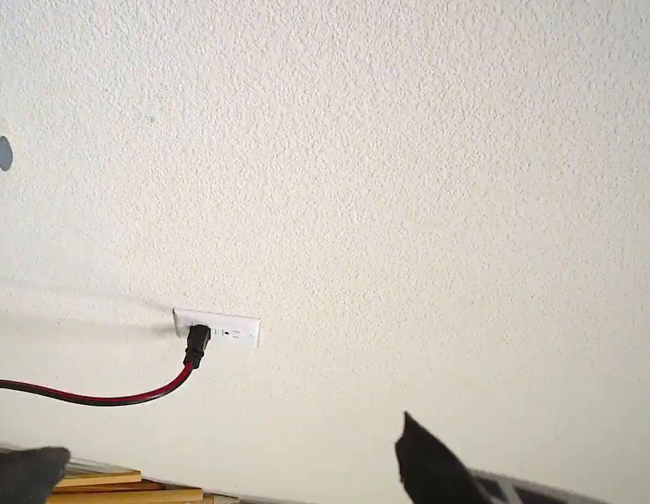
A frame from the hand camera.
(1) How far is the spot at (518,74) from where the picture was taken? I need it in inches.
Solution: 16.4
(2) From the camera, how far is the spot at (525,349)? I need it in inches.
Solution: 27.7
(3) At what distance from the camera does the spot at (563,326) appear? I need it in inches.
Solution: 25.8
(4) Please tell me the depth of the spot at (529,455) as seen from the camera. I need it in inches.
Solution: 38.6
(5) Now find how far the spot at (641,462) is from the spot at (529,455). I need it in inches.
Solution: 8.6
